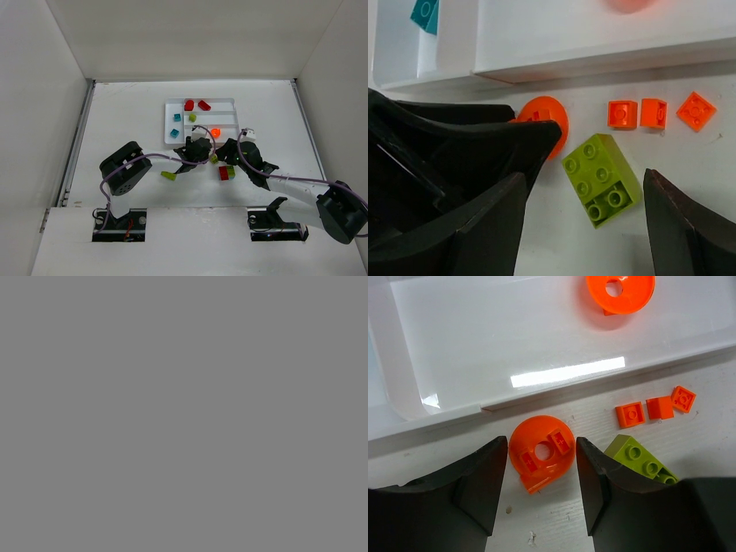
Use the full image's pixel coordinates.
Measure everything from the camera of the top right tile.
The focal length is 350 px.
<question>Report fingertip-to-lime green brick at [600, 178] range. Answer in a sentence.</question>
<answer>The lime green brick at [600, 178] is located 5.3 centimeters from the end effector's fingertips.</answer>
